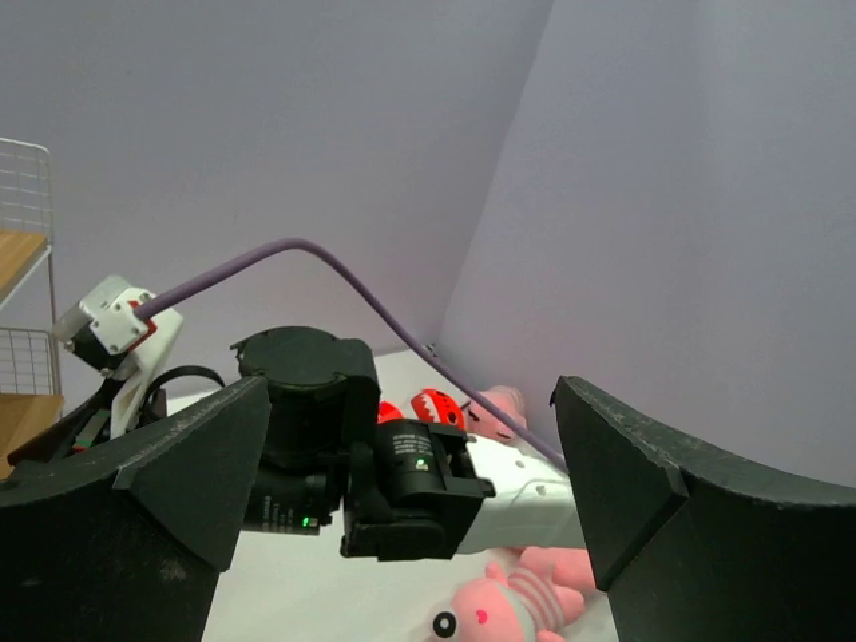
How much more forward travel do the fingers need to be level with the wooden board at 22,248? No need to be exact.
8 in.

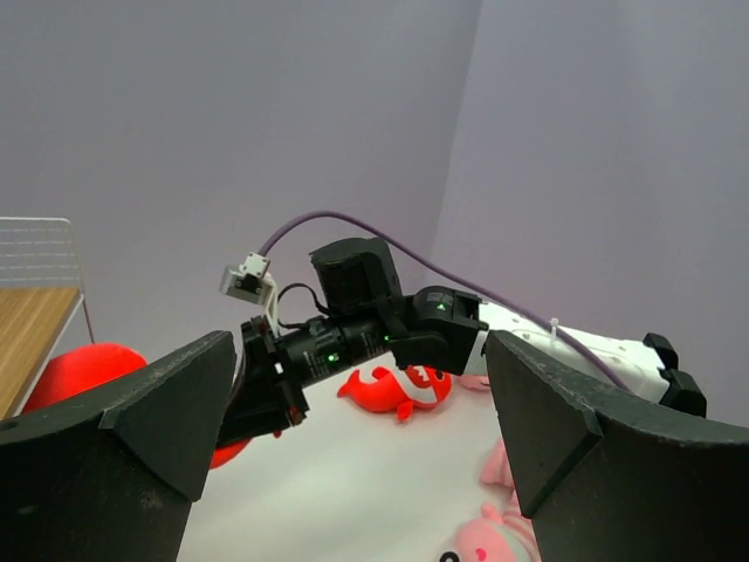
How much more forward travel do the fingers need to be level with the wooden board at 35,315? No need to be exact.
6 in.

